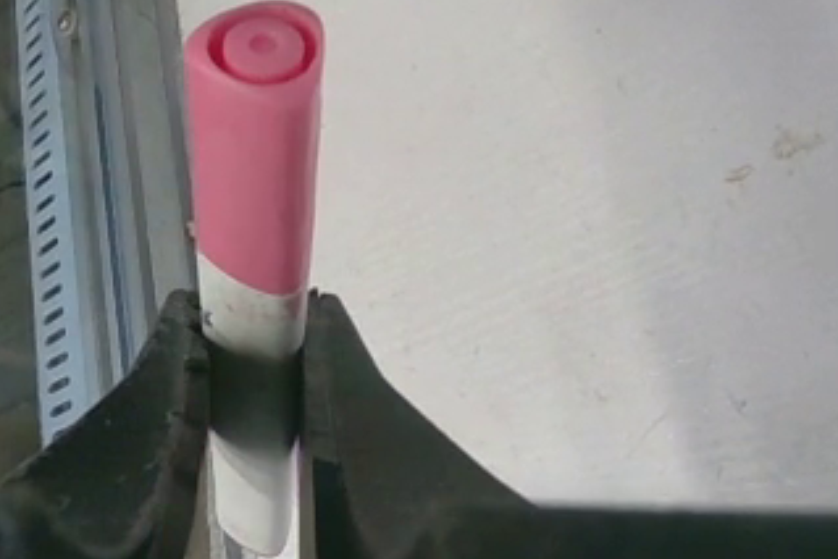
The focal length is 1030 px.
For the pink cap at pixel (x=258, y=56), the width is 1 centimetre.
